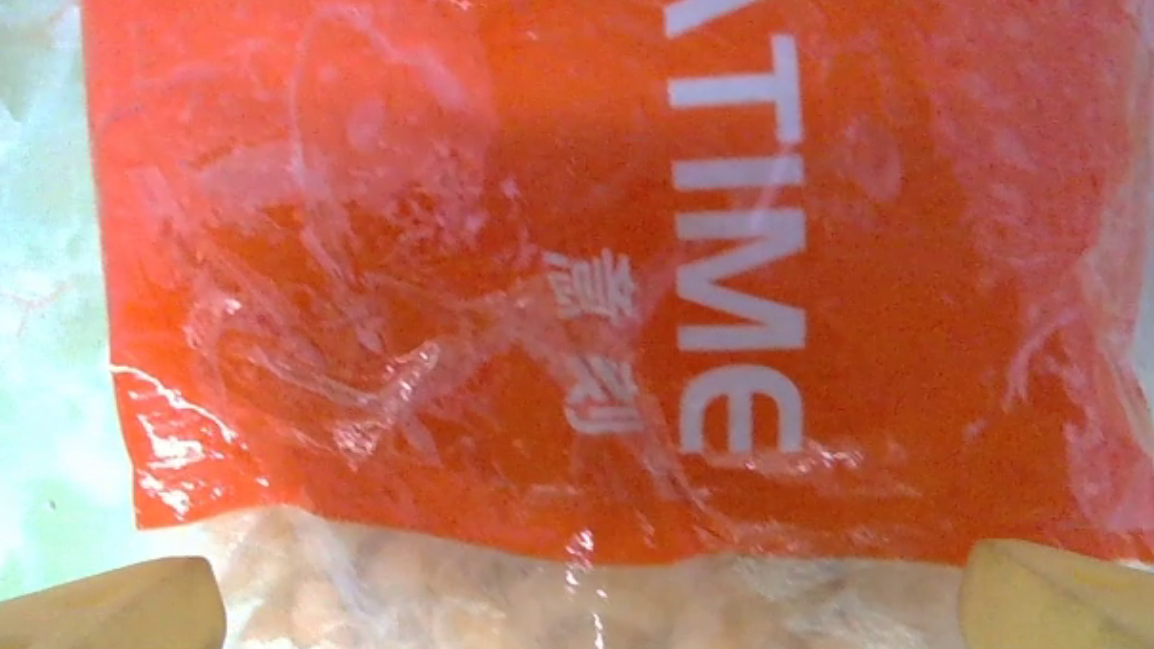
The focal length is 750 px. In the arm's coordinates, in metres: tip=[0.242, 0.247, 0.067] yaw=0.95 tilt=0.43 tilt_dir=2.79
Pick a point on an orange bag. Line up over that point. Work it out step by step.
Orange bag: pixel (590, 180)
Spot straight below the gripper: (599, 552)
Gap right in the picture: about 0.002 m
Gap up in the picture: about 0.051 m
Picture right, in the arm's axes = (cos(yaw), sin(yaw)) = (cos(0.95), sin(0.95)) = (0.582, 0.813)
Picture up, in the arm's axes = (-sin(yaw), cos(yaw)) = (-0.813, 0.582)
Move = gap right * picture right + gap up * picture up = 0.002 * (0.582, 0.813) + 0.051 * (-0.813, 0.582) = (-0.040, 0.031) m
New position = tip + move = (0.242, 0.247) + (-0.040, 0.031) = (0.202, 0.278) m
Distance to move = sqrt((-0.040)^2 + 0.031^2) = 0.051 m
Already lined up (within 0.02 m)? 0.051 >= 0.02, so no
